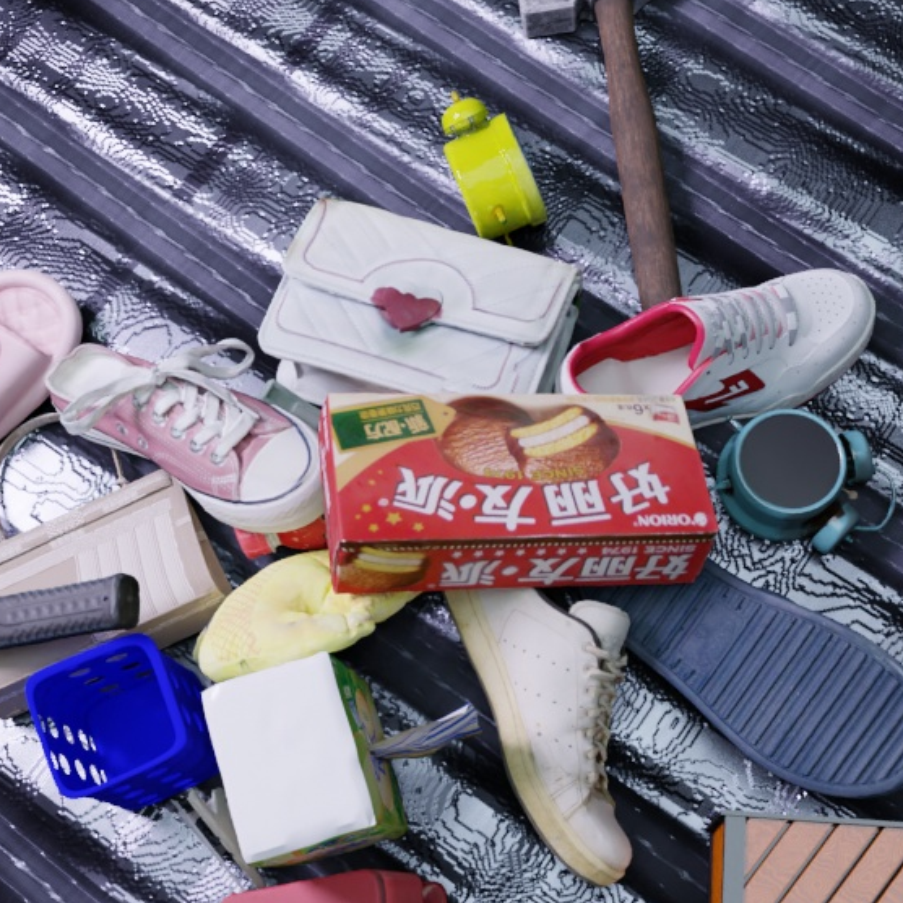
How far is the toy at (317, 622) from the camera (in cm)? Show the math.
Edges: (194, 651), (416, 593)
Real size parallel to the image plane: about 14.7 cm
Apparent size = sqrt((416 - 194)^2 + (651 - 593)^2) = 229 px
Focal length: about 1490 px
Depth = focal length * real size / apparent size = 1490 * 14.7 / 229 = 95.6 cm
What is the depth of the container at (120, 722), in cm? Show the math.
Edges: (42, 749), (203, 689)
Real size parallel to the image plane: about 11.0 cm
Apparent size = sqrt((203 - 42)^2 + (749 - 689)^2) = 172 px
Depth = focal length * real size / apparent size = 1490 * 11.0 / 172 = 95.3 cm
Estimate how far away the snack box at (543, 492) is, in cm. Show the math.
Edges: (326, 497), (709, 487)
Real size parallel to the image plane: about 24.1 cm
Apparent size = sqrt((709 - 326)^2 + (497 - 487)^2) = 383 px
Depth = focal length * real size / apparent size = 1490 * 24.1 / 383 = 93.8 cm
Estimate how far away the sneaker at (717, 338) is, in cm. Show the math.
Edges: (561, 391), (874, 322)
Real size parallel to the image plane: about 21.8 cm
Apparent size = sqrt((874 - 561)^2 + (391 - 322)^2) = 321 px
Depth = focal length * real size / apparent size = 1490 * 21.8 / 321 = 101.2 cm
